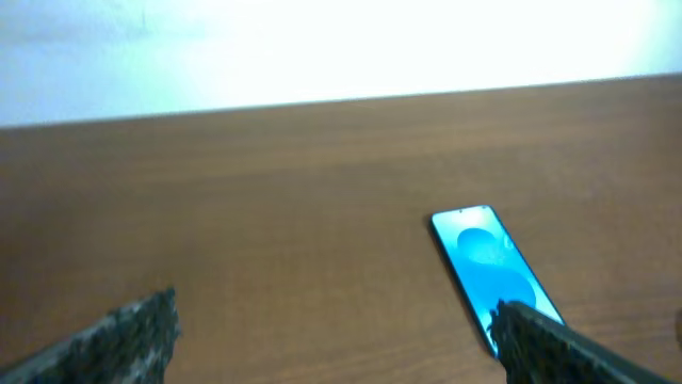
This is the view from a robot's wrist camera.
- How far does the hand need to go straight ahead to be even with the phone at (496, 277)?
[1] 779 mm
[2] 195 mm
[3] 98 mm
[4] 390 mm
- 2
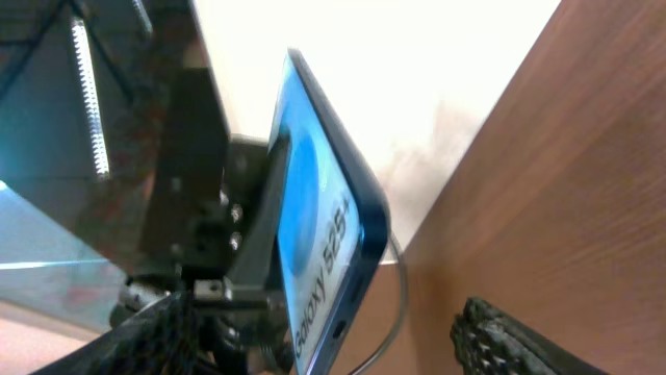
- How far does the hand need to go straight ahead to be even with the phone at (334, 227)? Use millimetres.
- 14 mm
